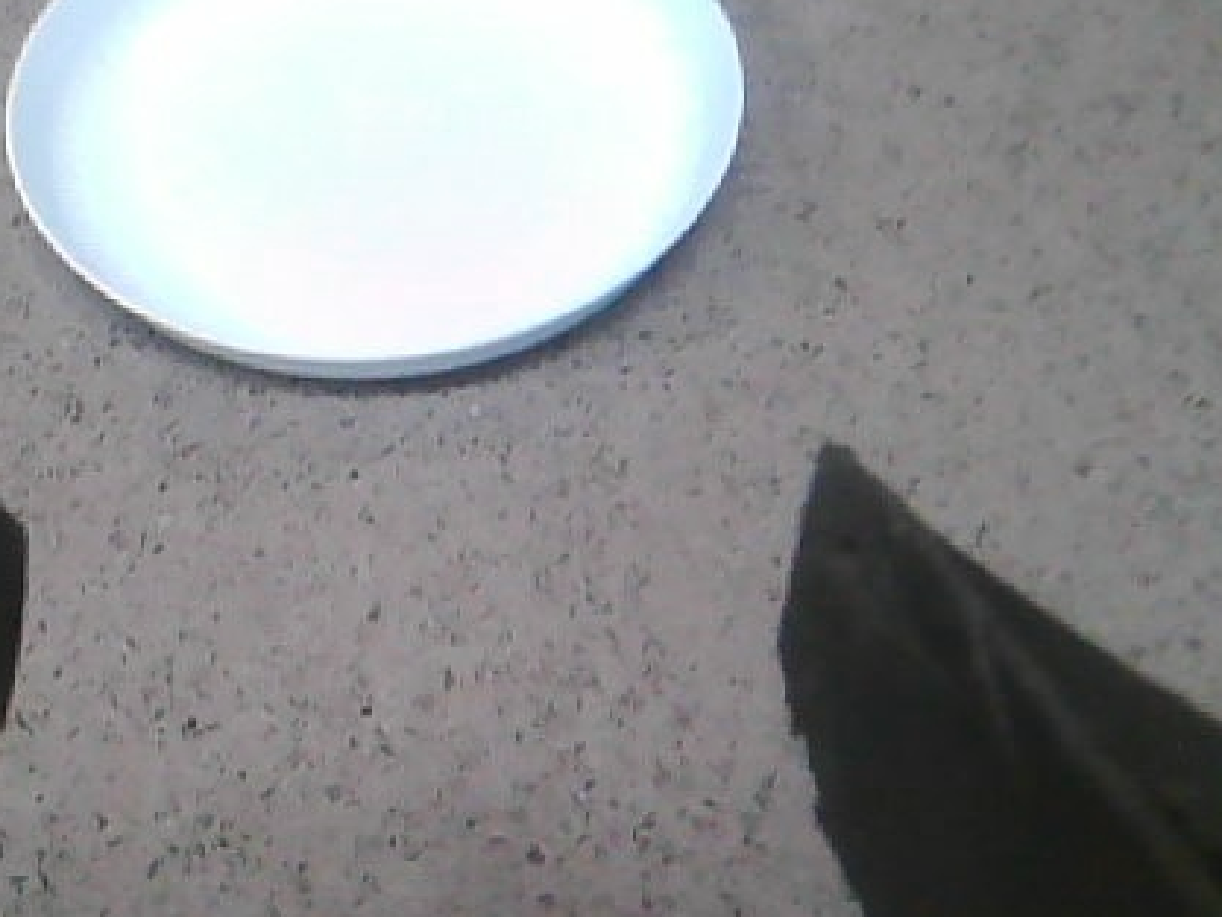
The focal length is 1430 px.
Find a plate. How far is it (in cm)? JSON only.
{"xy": [361, 115], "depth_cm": 38.4}
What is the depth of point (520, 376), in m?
0.327
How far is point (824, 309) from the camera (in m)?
0.334
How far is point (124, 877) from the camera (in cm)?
25.8
